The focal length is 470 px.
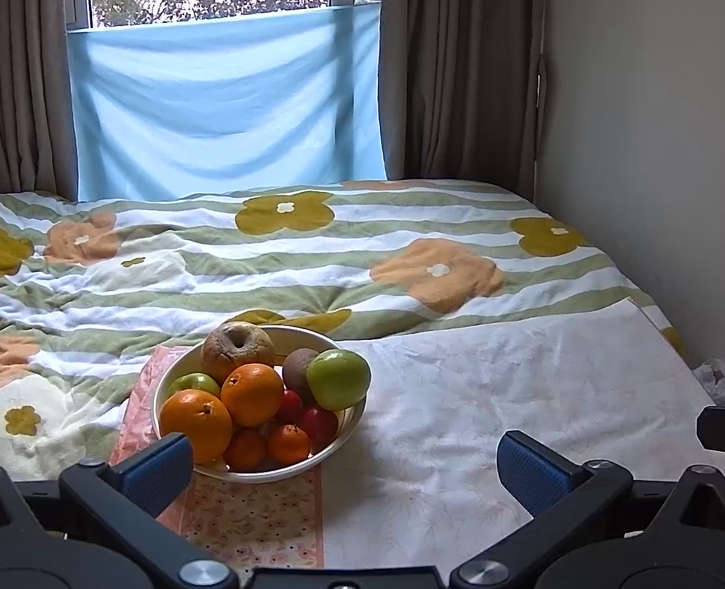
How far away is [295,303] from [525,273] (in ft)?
1.690

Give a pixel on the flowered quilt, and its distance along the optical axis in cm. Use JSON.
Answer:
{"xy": [240, 276], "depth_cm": 102.0}

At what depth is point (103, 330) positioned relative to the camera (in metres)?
0.853

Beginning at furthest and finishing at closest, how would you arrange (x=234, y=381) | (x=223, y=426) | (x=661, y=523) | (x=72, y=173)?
(x=72, y=173) → (x=234, y=381) → (x=223, y=426) → (x=661, y=523)

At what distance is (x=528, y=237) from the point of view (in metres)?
1.191

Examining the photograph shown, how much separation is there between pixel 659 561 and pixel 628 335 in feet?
1.891

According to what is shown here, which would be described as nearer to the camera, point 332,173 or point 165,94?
point 165,94

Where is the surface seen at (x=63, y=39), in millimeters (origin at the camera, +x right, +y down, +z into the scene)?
(-965, -867, 1167)

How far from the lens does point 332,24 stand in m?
1.457

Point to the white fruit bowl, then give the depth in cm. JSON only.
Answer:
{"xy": [338, 438], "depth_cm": 37.4}

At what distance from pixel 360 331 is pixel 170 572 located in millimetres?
785

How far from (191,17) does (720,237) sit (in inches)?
66.17

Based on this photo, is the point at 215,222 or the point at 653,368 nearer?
the point at 653,368

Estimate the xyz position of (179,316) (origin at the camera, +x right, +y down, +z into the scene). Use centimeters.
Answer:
(-36.4, 4.1, 89.6)

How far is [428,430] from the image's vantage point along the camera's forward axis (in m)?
0.425

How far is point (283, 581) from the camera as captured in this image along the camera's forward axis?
5.8 cm

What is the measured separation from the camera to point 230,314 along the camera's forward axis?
90.7 cm

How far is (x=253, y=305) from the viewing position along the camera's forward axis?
928mm

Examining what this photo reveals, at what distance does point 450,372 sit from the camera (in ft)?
1.609
